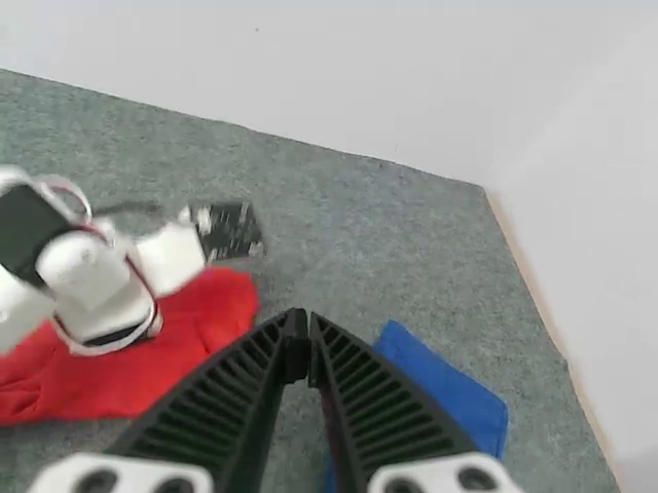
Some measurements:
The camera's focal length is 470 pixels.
* **the surface at (544, 387)–the surface at (195, 234) distance:** 16.3 inches
* **depth to the surface at (544, 387):** 19.9 inches
* **the surface at (536, 190) depth value:** 25.8 inches
* **sensor-to-surface at (367, 174) distance:** 24.6 inches
* **3D distance between the surface at (607, 33) and the surface at (367, 174):** 12.6 inches
* **the surface at (607, 33) range from camera:** 21.2 inches
* **the surface at (61, 143) z-depth:** 18.8 inches
* **depth reading for the surface at (195, 234):** 11.9 inches
